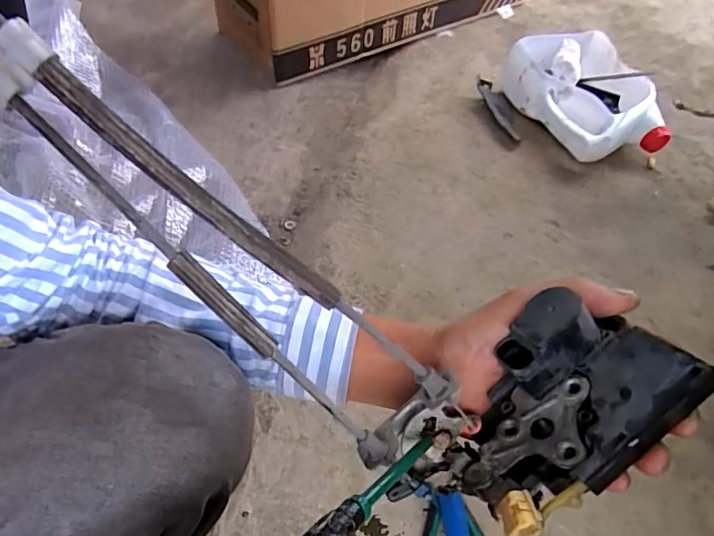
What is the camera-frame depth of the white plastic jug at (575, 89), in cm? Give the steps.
Edges: (530, 35), (651, 156)
Real span parallel to the image plane ≈ 32.7 cm
Span in pixels = √((651 − 530)² + (156 − 35)²) = 171 px
Focal length ≈ 500 px
Depth = focal length × real span ÷ span in pixels = 500 × 32.7 ÷ 171 = 95.6 cm
